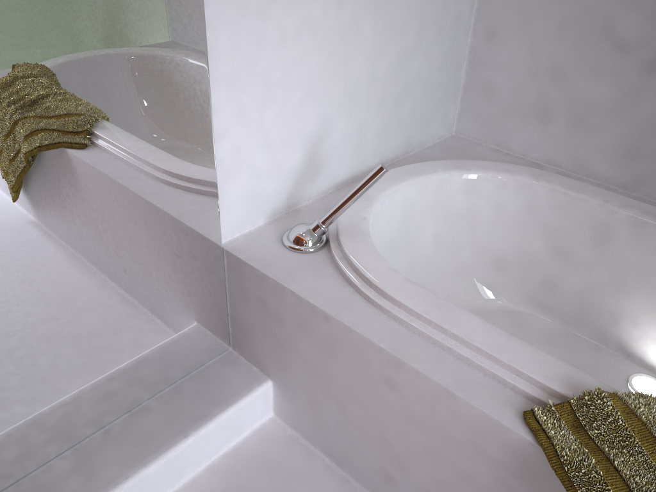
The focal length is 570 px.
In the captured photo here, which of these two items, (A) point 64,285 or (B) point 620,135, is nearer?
(A) point 64,285

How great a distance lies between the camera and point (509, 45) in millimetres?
1766

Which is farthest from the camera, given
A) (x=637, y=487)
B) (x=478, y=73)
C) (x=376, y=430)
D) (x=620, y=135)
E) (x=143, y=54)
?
(x=478, y=73)

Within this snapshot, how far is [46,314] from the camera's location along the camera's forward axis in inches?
42.0

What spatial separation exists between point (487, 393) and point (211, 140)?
739 millimetres

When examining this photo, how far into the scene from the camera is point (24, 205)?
3.13 ft

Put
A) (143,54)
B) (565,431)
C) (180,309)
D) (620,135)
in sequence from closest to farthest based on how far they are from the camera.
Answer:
(565,431) < (143,54) < (180,309) < (620,135)

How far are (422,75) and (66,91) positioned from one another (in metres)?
1.10

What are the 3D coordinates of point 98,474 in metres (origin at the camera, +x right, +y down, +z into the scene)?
(-0.48, 0.48, 1.20)

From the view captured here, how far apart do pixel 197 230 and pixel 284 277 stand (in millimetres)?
221

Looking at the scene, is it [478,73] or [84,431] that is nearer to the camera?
[84,431]

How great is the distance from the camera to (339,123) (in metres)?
1.52

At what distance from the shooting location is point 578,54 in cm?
164

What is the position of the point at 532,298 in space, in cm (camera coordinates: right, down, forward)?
(64, 16, 178)

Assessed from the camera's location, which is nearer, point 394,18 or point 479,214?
point 394,18

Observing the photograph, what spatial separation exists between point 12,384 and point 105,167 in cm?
45

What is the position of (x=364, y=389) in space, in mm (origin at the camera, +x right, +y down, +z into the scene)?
(75, 298, 1184)

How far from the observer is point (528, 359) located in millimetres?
1028

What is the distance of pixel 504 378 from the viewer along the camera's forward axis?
1014mm

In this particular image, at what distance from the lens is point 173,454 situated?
127 centimetres

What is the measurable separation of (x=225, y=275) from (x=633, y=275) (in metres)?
1.11

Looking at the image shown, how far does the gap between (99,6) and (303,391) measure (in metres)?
0.91

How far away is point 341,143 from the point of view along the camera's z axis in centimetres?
156
